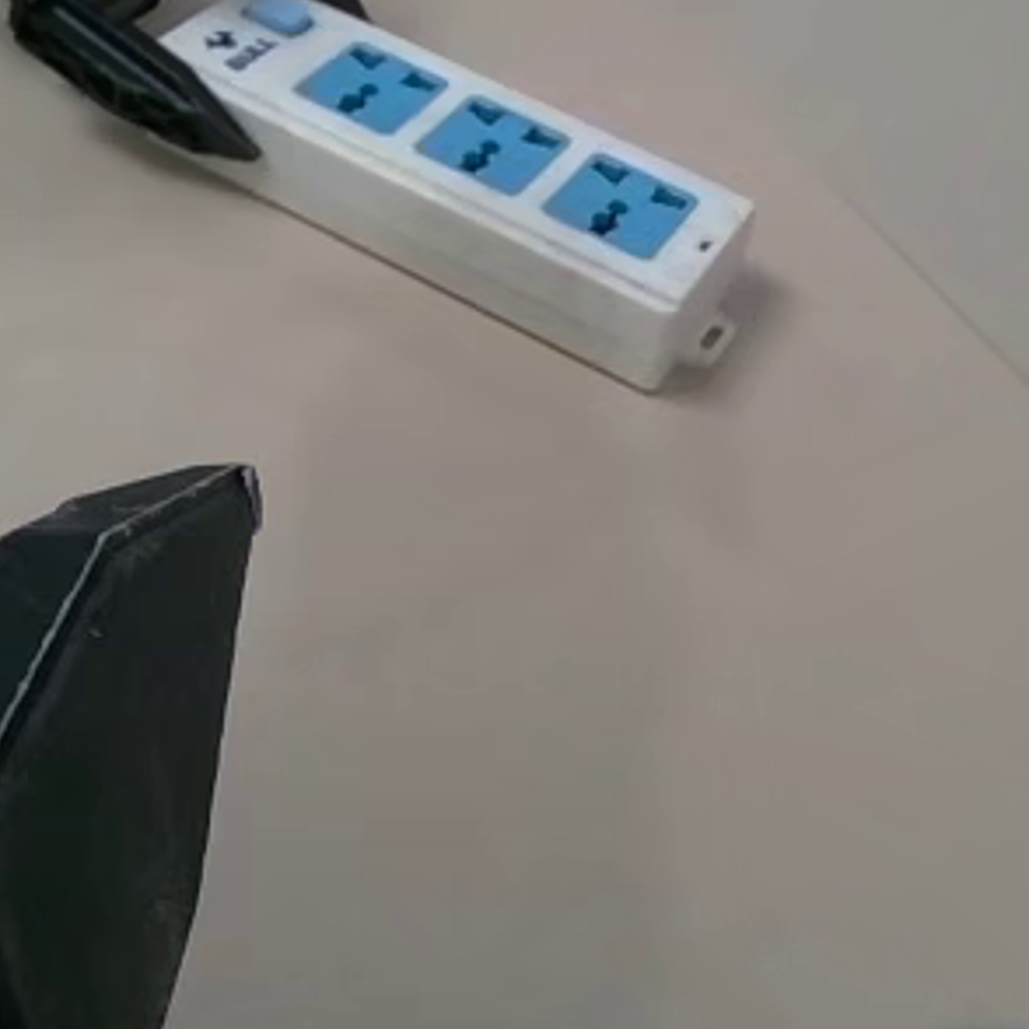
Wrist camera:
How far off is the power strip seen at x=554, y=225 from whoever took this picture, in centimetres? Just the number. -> 36.2
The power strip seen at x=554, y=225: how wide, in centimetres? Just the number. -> 5.7
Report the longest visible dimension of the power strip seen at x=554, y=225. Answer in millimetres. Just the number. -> 172
